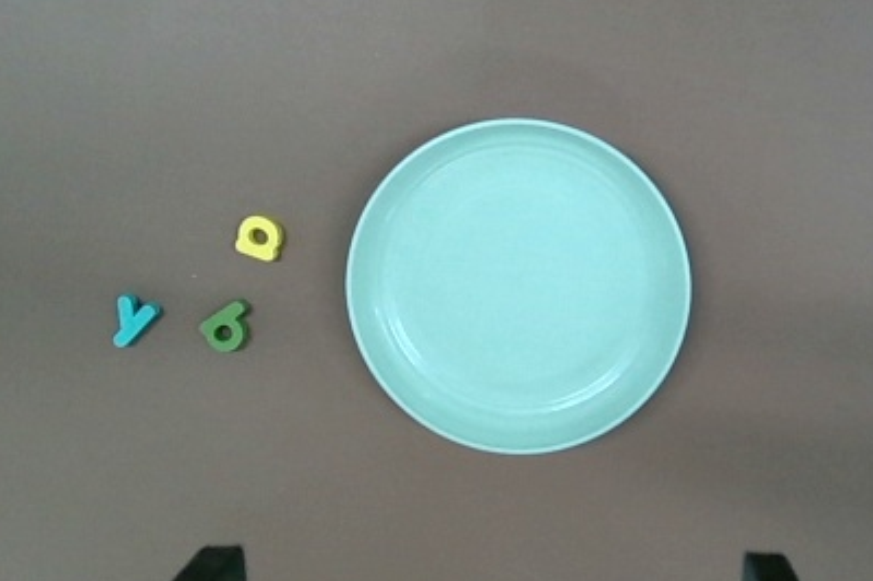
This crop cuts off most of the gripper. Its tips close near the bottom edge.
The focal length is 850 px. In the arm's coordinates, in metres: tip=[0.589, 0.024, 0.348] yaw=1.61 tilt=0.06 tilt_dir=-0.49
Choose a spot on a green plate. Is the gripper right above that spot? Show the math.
Green plate: at (520, 285)
Going straight down, the gripper lands at: (552, 264)
Gap right in the image ≈ -0.019 m
Gap up in the image ≈ -0.012 m
Image right, in the arm's axes = (cos(yaw), sin(yaw)) = (cos(1.61), sin(1.61)) = (-0.039, 0.999)
Image up, in the arm's axes = (-sin(yaw), cos(yaw)) = (-0.999, -0.039)
Move = gap right × image right + gap up × image up = -0.019 × (-0.039, 0.999) + (-0.012) × (-0.999, -0.039) = (0.013, -0.019) m
Goal = tip + move = (0.589, 0.024) + (0.013, -0.019) = (0.602, 0.005) m
Distance to move = √(0.013² + (-0.019)²) = 0.023 m
Lined up (within 0.02 m)? 0.023 ≥ 0.02, so no
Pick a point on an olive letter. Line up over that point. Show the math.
Olive letter: at (225, 326)
Going straight down, the gripper lands at: (552, 264)
Gap right in the image ≈ -0.201 m
Gap up in the image ≈ -0.036 m
Image right, in the arm's axes = (cos(yaw), sin(yaw)) = (cos(1.61), sin(1.61)) = (-0.039, 0.999)
Image up, in the arm's axes = (-sin(yaw), cos(yaw)) = (-0.999, -0.039)
Move = gap right × image right + gap up × image up = -0.201 × (-0.039, 0.999) + (-0.036) × (-0.999, -0.039) = (0.044, -0.199) m
Goal = tip + move = (0.589, 0.024) + (0.044, -0.199) = (0.633, -0.175) m
Distance to move = √(0.044² + (-0.199)²) = 0.204 m
Lined up to begin with (within 0.02 m)? 0.204 ≥ 0.02, so no
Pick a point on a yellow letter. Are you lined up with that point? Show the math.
Yellow letter: at (258, 236)
Going straight down, the gripper lands at: (552, 264)
Gap right in the image ≈ -0.177 m
Gap up in the image ≈ 0.018 m
Image right, in the arm's axes = (cos(yaw), sin(yaw)) = (cos(1.61), sin(1.61)) = (-0.039, 0.999)
Image up, in the arm's axes = (-sin(yaw), cos(yaw)) = (-0.999, -0.039)
Move = gap right × image right + gap up × image up = -0.177 × (-0.039, 0.999) + 0.018 × (-0.999, -0.039) = (-0.011, -0.178) m
Goal = tip + move = (0.589, 0.024) + (-0.011, -0.178) = (0.578, -0.154) m
Distance to move = √((-0.011)² + (-0.178)²) = 0.178 m
Lined up (within 0.02 m)? 0.178 ≥ 0.02, so no
